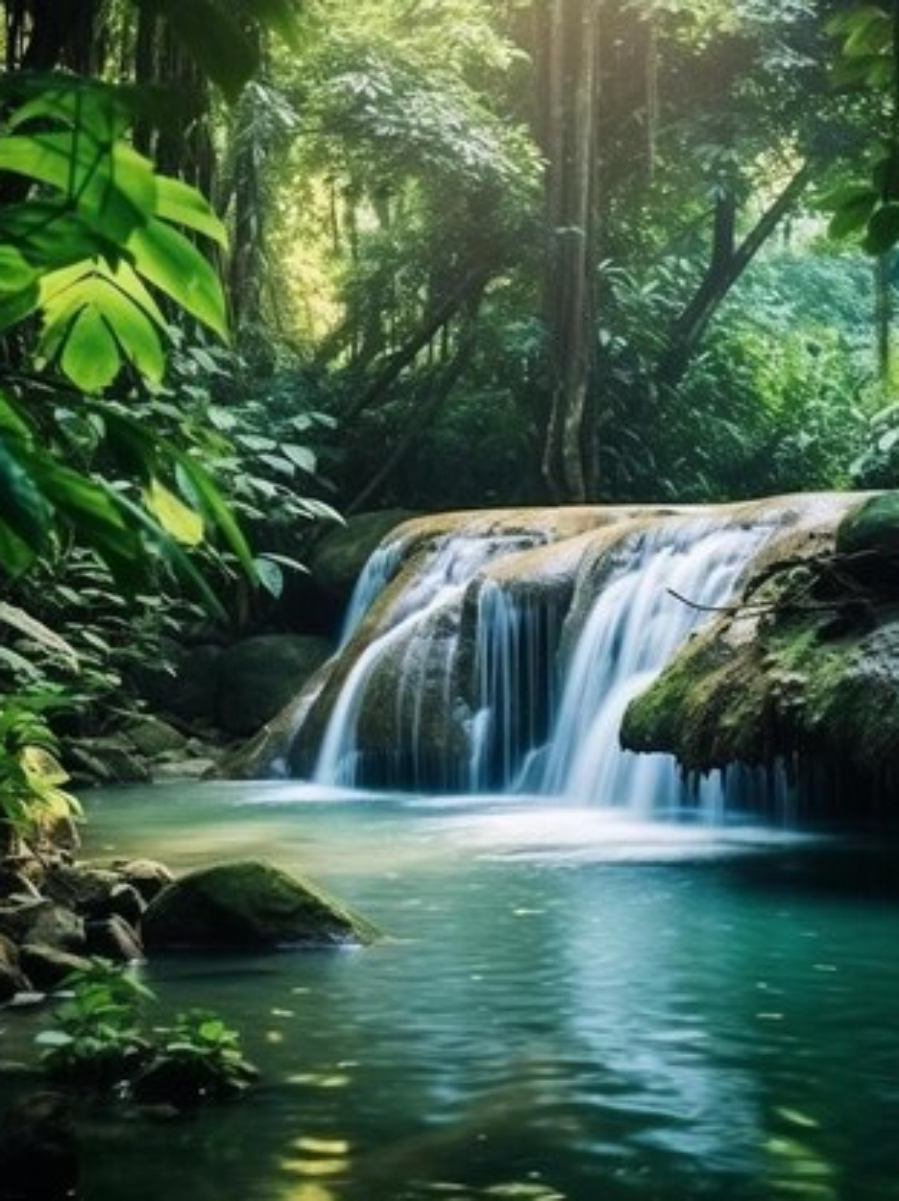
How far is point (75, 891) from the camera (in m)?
6.312
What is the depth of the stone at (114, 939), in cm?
560.2
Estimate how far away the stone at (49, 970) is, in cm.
516.0
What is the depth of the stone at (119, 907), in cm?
611.7
